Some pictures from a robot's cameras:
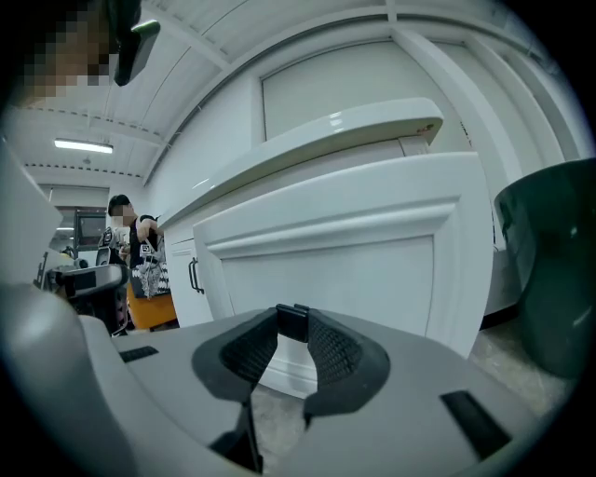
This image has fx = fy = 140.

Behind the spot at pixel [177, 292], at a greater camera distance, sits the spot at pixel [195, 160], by 71.8 centimetres.
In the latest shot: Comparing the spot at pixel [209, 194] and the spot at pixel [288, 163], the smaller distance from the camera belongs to the spot at pixel [288, 163].
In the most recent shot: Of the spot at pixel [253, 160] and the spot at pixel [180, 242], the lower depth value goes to the spot at pixel [253, 160].
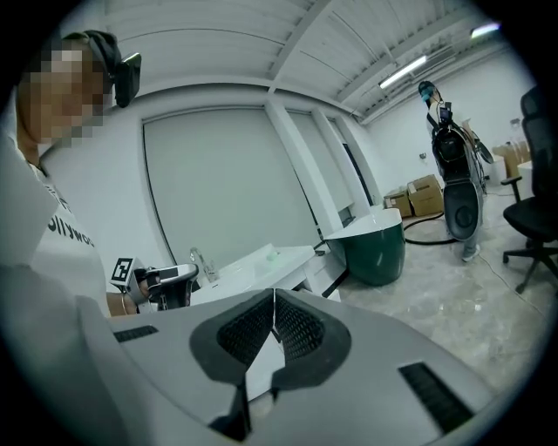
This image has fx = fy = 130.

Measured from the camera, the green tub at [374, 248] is 80.9 centimetres away.
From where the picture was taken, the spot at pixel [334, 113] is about 220.3 centimetres away.
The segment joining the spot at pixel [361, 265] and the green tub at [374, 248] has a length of 23.7 centimetres.
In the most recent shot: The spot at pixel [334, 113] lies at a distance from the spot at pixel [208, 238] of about 328.1 centimetres.
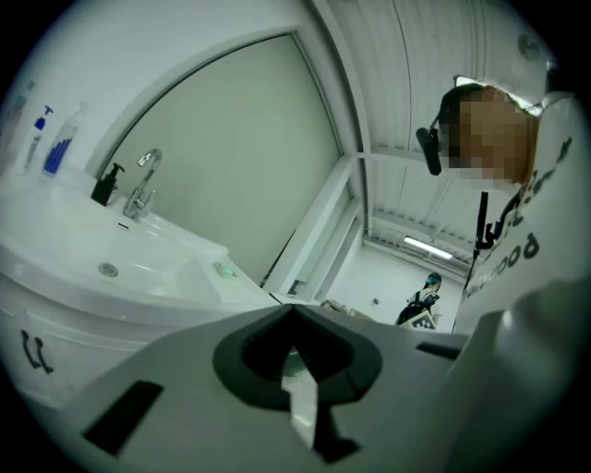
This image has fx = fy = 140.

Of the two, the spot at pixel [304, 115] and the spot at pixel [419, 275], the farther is the spot at pixel [419, 275].
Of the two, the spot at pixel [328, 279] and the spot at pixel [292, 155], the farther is the spot at pixel [328, 279].
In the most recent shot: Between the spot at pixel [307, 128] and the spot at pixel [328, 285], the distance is 280.1 centimetres.
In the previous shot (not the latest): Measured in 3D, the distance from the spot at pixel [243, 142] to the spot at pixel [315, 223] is 129.0 centimetres.
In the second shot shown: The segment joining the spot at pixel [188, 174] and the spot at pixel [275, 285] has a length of 117.7 centimetres.
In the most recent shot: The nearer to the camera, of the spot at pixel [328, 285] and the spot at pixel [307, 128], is the spot at pixel [307, 128].
